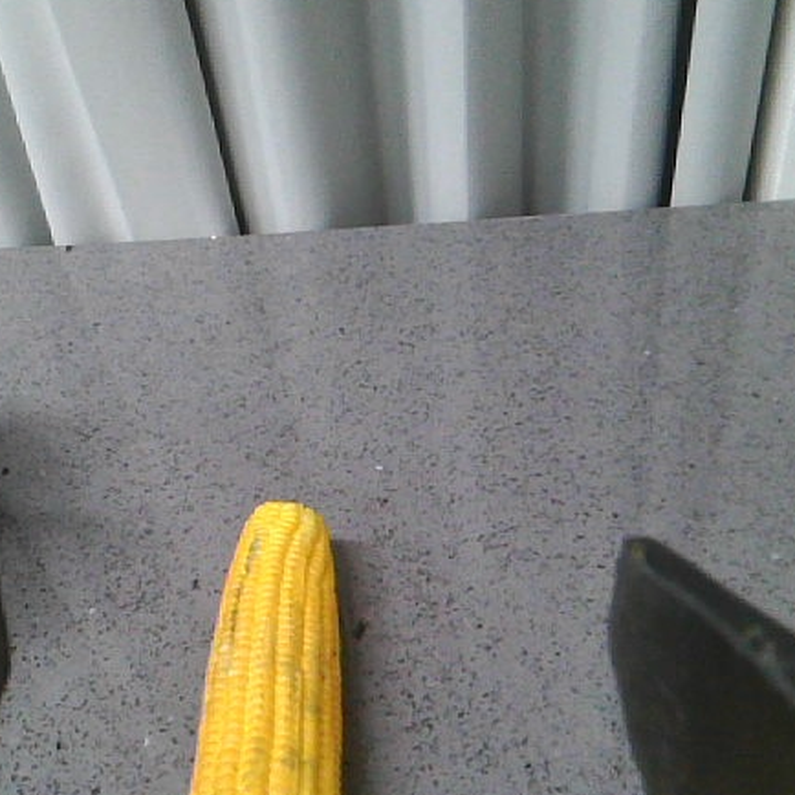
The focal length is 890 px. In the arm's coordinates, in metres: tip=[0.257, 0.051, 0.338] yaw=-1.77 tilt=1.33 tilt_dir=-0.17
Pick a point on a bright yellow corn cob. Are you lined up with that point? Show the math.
Bright yellow corn cob: at (272, 720)
Going straight down, the gripper lands: below the image
Error right in the image ≈ -0.039 m
Error up in the image ≈ 0.100 m
Image right, in the arm's axes = (cos(yaw), sin(yaw)) = (cos(-1.77), sin(-1.77)) = (-0.198, -0.980)
Image up, in the arm's axes = (-sin(yaw), cos(yaw)) = (0.980, -0.198)
Move = error right · image right + error up · image up = -0.039 · (-0.198, -0.980) + 0.100 · (0.980, -0.198) = (0.106, 0.018) m
Goal = tip + move = (0.257, 0.051) + (0.106, 0.018) = (0.363, 0.069) m
Length of the move = √(0.106² + 0.018²) = 0.108 m
Lined up (within 0.02 m)? 0.108 ≥ 0.02, so no
